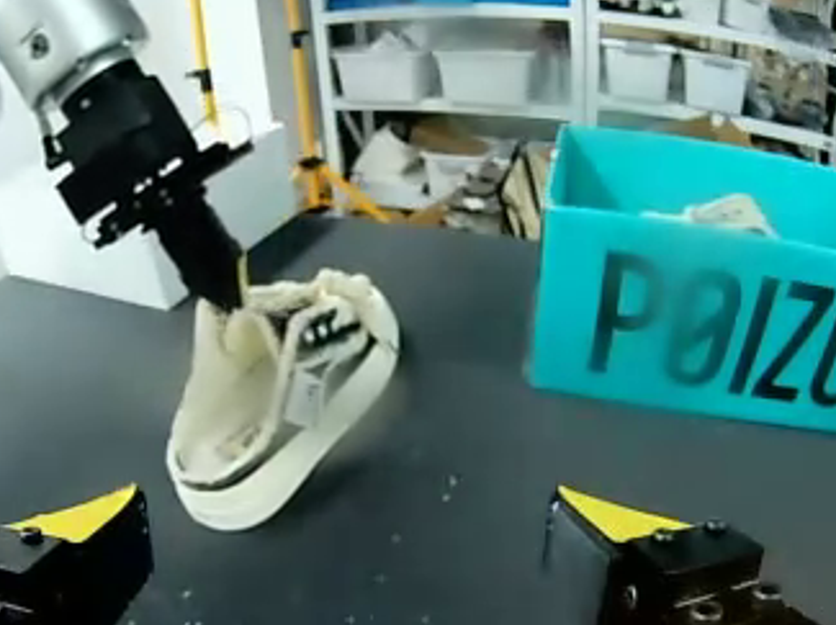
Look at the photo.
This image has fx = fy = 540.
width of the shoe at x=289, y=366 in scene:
12.7 centimeters
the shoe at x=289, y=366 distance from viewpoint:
34.4 centimeters
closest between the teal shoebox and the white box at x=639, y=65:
The teal shoebox
